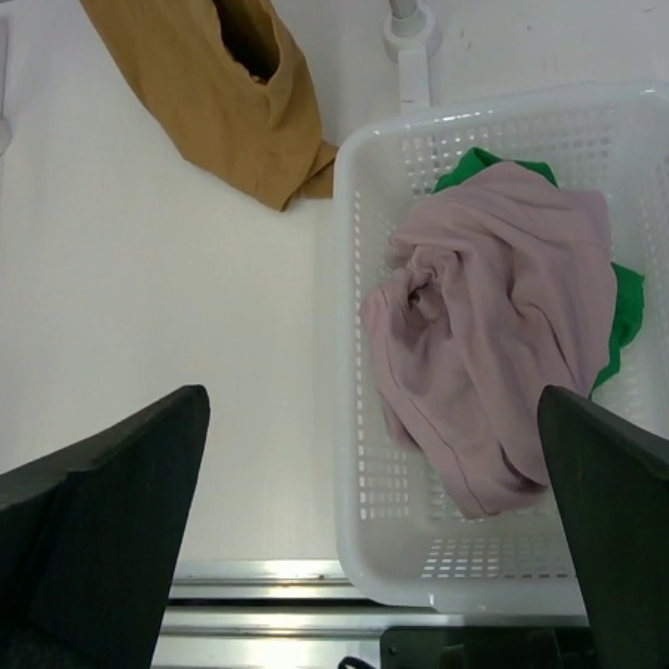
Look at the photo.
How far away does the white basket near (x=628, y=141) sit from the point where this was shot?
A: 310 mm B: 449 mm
B
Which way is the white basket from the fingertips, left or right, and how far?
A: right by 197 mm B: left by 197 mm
A
